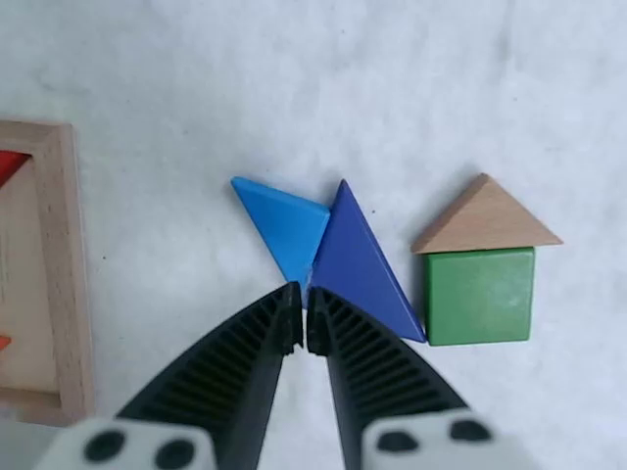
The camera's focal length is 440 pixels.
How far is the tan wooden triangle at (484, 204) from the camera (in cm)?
14.1
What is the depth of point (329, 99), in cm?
14.0
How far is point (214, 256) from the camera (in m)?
0.16
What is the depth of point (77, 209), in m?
0.15
